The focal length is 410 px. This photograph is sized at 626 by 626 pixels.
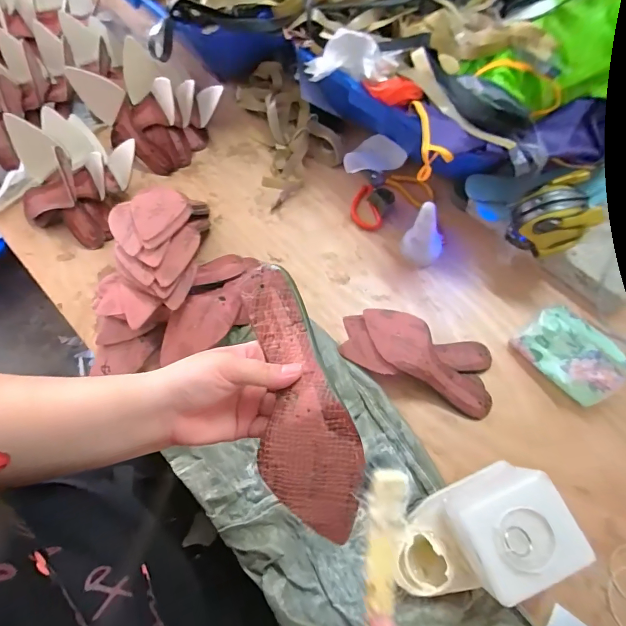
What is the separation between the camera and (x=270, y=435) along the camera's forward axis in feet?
1.009

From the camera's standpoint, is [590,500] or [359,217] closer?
[590,500]

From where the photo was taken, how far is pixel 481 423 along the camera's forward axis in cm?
60.6

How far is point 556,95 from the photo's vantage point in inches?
23.71

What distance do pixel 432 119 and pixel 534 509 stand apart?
0.521 meters

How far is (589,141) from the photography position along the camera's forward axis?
2.055ft

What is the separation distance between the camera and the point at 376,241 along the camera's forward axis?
748 millimetres

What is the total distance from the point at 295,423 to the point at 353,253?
48.5cm

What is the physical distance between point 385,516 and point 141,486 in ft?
1.461

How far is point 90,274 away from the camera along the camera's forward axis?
73.5 centimetres

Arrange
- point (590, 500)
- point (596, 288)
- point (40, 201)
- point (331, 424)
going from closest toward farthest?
point (331, 424) < point (590, 500) < point (596, 288) < point (40, 201)

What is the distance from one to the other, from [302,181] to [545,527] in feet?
2.172

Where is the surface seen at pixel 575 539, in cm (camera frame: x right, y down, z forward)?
(27.7, 23.9, 42.8)

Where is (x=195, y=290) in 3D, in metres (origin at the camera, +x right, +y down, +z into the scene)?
(-0.184, -0.035, 0.636)

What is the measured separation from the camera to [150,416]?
0.306 m

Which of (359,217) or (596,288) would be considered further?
(359,217)

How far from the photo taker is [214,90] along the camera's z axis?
30.91 inches

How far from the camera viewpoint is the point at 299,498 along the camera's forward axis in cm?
31.8

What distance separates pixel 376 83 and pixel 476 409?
0.514 m

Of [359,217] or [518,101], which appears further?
[359,217]

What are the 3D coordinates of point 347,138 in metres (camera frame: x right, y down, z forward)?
(0.072, -0.363, 0.845)

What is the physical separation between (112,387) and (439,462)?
0.450m

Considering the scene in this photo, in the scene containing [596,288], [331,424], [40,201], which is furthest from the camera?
[40,201]
